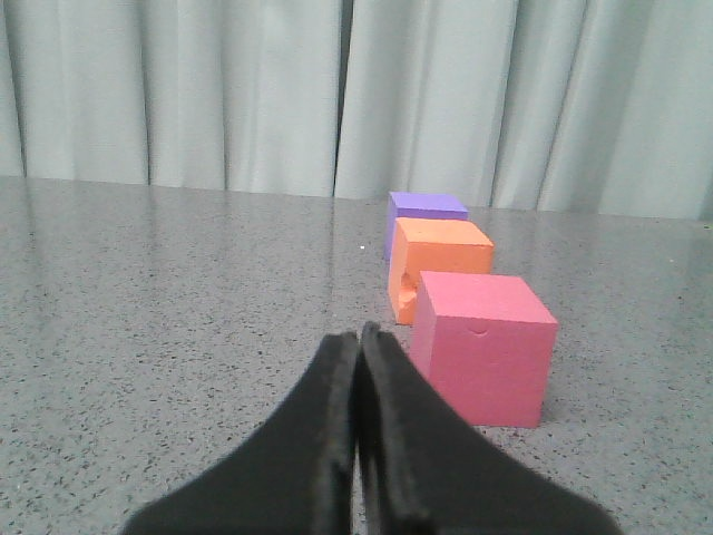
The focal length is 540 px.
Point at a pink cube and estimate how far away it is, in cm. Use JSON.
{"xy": [484, 329], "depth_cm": 26.1}
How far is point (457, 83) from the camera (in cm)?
68.6
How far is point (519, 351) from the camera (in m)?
0.265
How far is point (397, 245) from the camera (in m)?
0.404
